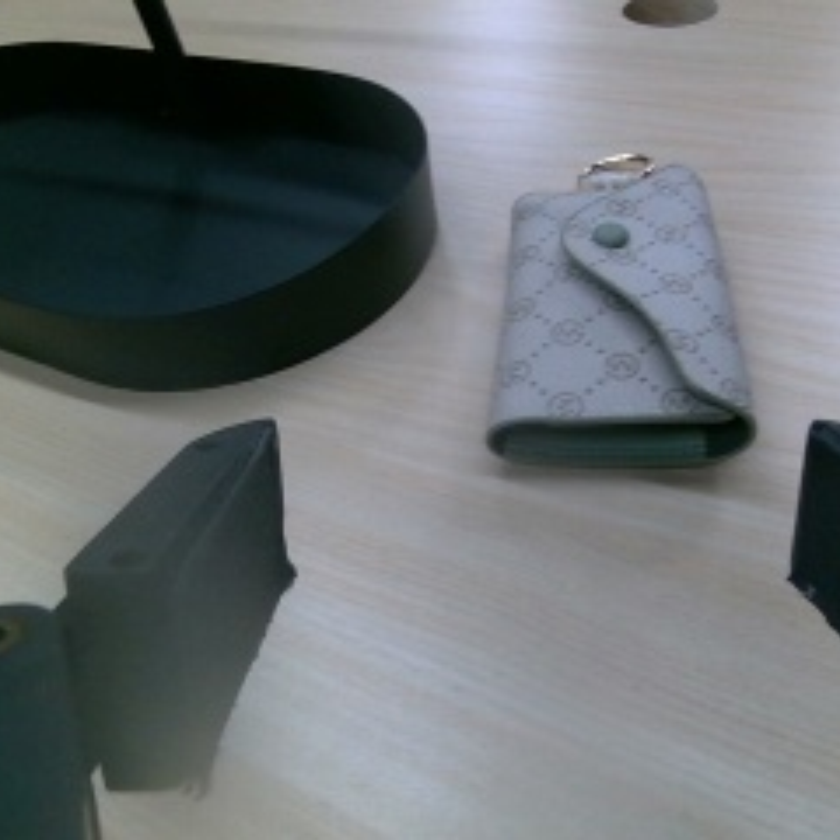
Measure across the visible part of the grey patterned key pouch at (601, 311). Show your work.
Actual size ≈ 6.0 cm
Edge pixels: (505, 311), (733, 311)
Apparent size = 733 - 505 = 228 px
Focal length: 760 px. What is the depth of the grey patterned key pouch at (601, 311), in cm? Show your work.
Distance from the camera = focal length * actual size / apparent size = 760 * 6.0 / 228 = 20.0 cm
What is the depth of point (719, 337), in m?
0.19
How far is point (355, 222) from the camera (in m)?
0.28
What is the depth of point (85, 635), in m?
0.07
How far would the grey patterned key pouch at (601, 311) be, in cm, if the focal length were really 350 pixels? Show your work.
Distance from the camera = focal length * actual size / apparent size = 350 * 6.0 / 228 = 9.2 cm
